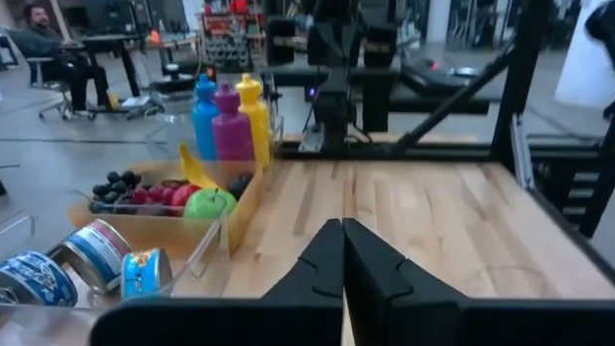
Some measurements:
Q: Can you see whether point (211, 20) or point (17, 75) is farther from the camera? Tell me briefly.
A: Between point (211, 20) and point (17, 75), the greater distance from the camera belongs to point (17, 75).
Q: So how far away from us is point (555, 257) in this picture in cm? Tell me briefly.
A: The distance from the camera to point (555, 257) is 41.7 cm.
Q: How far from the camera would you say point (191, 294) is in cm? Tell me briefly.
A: The z-distance from the camera to point (191, 294) is 39.7 cm.
